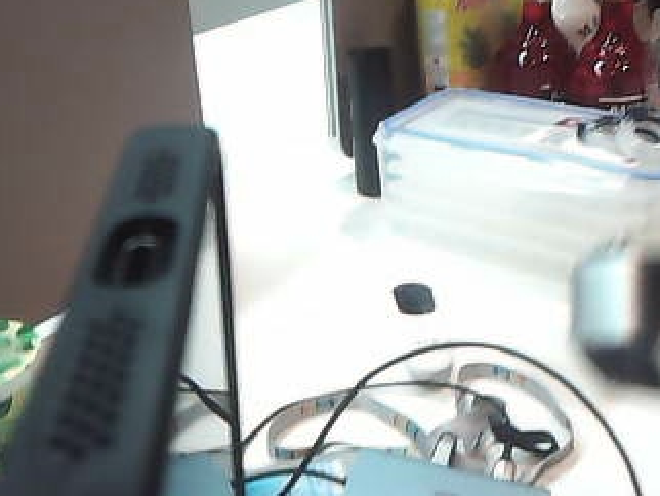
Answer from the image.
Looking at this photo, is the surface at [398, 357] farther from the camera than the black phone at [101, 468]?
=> Yes
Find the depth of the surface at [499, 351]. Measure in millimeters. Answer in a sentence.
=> Along the camera's viewing axis, the surface at [499, 351] is 750 mm out.
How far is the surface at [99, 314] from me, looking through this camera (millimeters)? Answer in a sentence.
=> The surface at [99, 314] appears at a camera distance of 80 mm.
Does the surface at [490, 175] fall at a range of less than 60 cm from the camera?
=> No
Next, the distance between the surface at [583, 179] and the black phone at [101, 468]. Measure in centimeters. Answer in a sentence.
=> A straight line from the surface at [583, 179] to the black phone at [101, 468] would be 75.9 cm long.
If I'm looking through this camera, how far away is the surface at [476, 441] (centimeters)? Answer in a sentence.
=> The surface at [476, 441] has a depth from the camera of 63.5 cm.
